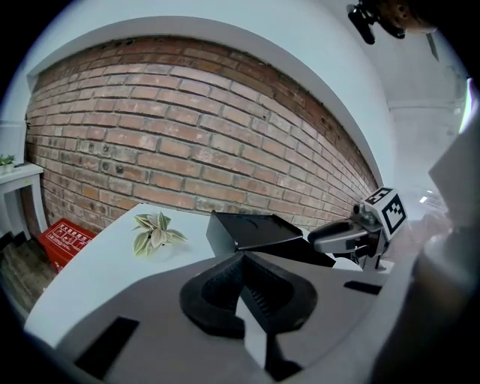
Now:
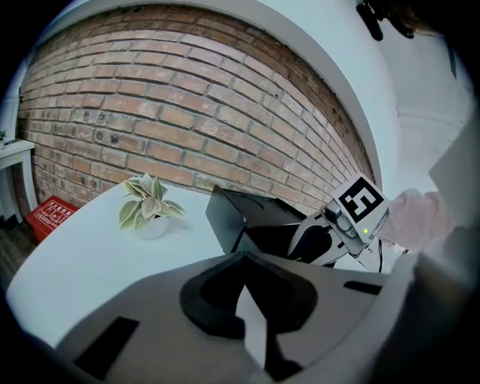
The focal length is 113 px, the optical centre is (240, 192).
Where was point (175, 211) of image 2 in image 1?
[178, 238]
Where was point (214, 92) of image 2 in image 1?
[206, 122]
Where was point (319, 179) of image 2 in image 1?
[316, 189]
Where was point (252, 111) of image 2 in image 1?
[242, 135]
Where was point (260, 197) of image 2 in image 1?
[256, 216]
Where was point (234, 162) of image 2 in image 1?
[230, 184]
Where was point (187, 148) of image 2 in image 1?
[186, 175]
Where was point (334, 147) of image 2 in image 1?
[328, 155]
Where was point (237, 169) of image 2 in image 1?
[233, 190]
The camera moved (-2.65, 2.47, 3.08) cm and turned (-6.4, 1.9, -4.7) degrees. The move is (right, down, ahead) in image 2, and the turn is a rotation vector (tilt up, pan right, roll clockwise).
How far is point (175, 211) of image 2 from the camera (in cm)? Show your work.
Same point in image 1: (178, 238)
Lens distortion: too large to triangulate
Depth ~ 14.9 cm
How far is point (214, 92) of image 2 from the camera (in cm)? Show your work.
Same point in image 1: (206, 122)
Lens distortion: too large to triangulate
Depth ~ 28.3 cm
